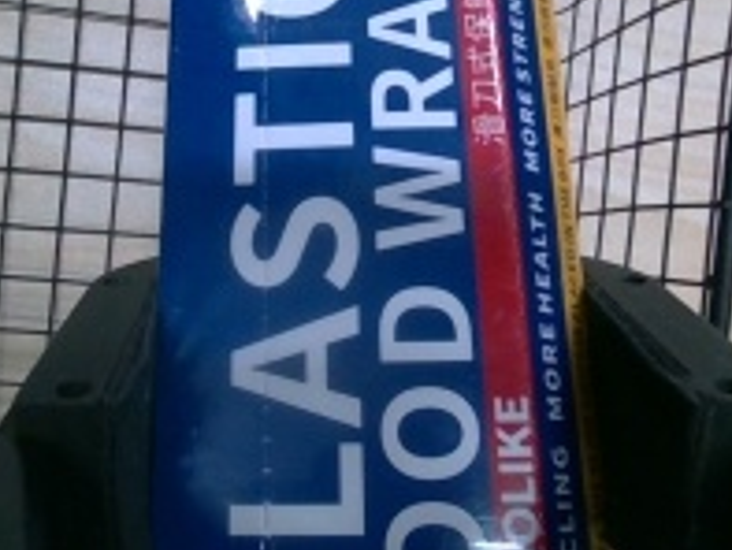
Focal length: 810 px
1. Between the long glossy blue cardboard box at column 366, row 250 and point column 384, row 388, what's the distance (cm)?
roughly 1.4 cm
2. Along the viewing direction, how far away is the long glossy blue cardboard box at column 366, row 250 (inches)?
roughly 3.2 in
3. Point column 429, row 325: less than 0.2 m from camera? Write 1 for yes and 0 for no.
1
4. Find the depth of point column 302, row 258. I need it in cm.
roughly 8.0 cm
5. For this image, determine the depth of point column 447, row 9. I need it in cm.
roughly 8.8 cm
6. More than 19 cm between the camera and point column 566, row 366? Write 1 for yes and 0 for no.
0
